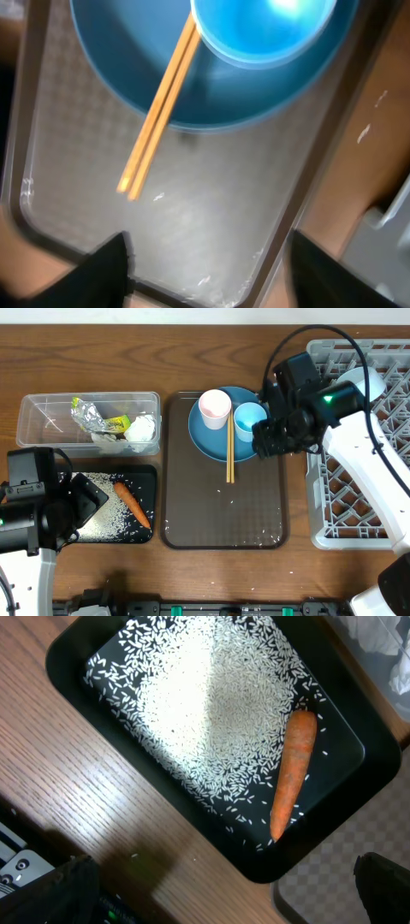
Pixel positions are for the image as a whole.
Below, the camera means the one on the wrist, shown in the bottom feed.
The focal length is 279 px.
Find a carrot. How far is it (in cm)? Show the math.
Pixel: (292, 774)
Edge pixels: (282, 834), (304, 710)
Apparent size = √((304 − 282)² + (834 − 710)²) = 126 px
True size ≈ 12.3 cm
Distance from the camera = focal length × true size ÷ apparent size = 279 × 12.3 ÷ 126 = 27.2 cm
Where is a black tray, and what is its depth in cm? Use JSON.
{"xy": [351, 779], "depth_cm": 29.1}
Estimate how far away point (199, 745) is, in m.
0.265
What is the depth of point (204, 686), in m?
0.255
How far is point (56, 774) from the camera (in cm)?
25.6
